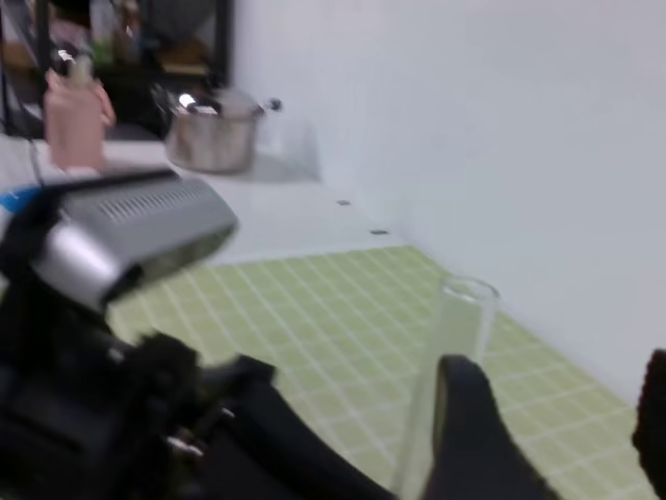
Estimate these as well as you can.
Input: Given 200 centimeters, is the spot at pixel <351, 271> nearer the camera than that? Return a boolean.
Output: true
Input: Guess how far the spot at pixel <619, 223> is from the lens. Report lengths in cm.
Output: 77.7
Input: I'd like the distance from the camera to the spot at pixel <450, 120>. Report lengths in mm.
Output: 1039
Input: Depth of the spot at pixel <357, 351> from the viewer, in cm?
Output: 80.2
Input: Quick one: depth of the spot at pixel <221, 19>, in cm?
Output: 183.0
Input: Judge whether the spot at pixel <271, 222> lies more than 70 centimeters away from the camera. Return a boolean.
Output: true
